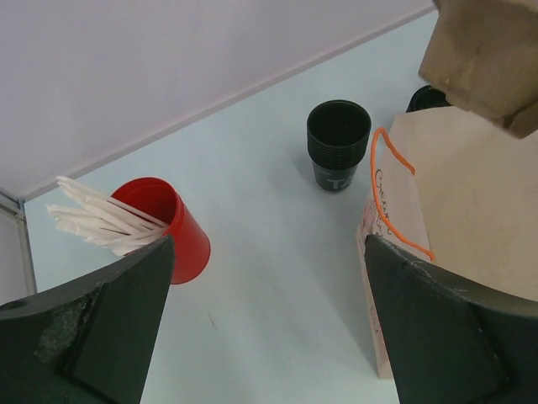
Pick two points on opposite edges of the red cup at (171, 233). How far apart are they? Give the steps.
Physical size ≈ 17.3 cm
Edge pixels: (134, 180), (199, 273)
Size in the image = √((199 - 134)² + (273 - 180)²) = 113 px
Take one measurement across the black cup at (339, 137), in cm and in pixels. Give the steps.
Physical size ≈ 14.8 cm
Edge pixels: (339, 100), (339, 190)
Size in the image = 190 - 100 = 90 px
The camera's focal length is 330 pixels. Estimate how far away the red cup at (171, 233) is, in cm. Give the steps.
Distance = focal length × physical size / size in the image = 330 × 17.3 / 113 = 50.5 cm
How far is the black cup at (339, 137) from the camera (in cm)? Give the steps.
Distance = focal length × physical size / size in the image = 330 × 14.8 / 90 = 54.3 cm
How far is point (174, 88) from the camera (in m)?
0.632
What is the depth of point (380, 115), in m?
0.645
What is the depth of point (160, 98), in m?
0.634
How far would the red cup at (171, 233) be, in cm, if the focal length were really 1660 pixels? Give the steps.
Distance = focal length × physical size / size in the image = 1660 × 17.3 / 113 = 254.1 cm
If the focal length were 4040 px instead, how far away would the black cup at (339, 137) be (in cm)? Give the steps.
Distance = focal length × physical size / size in the image = 4040 × 14.8 / 90 = 664.4 cm
